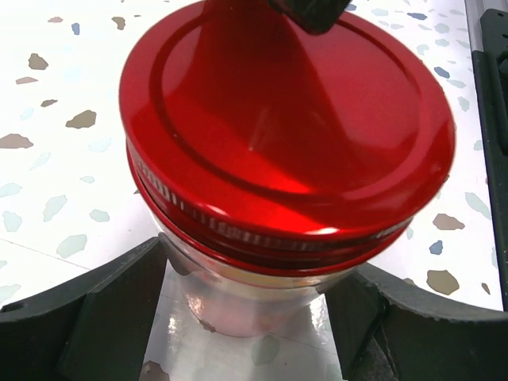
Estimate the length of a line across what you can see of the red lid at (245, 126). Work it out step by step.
Real size ≈ 5.9 cm
Edge pixels: (121, 108), (451, 157)
Size in the image = √((451 - 121)² + (157 - 108)²) = 334 px
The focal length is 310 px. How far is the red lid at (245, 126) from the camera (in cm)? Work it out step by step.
Distance = focal length · real size / size in the image = 310 · 5.9 / 334 = 5.5 cm
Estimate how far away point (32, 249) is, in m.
0.157
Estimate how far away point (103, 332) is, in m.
0.083
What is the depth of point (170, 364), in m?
0.139
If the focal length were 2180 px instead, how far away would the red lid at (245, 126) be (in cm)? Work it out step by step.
Distance = focal length · real size / size in the image = 2180 · 5.9 / 334 = 38.5 cm
